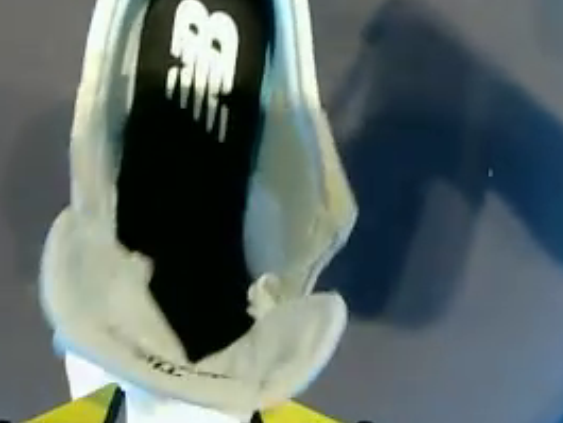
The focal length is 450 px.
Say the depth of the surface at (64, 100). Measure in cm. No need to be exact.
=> The camera is 20 centimetres from the surface at (64, 100).
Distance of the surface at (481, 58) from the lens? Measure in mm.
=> It's about 268 millimetres away.
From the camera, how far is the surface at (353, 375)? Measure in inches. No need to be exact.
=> Depth: 10 inches.
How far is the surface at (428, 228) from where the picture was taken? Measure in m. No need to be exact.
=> 0.27 metres or so.
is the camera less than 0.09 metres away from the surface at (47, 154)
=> no
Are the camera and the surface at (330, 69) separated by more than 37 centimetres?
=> no
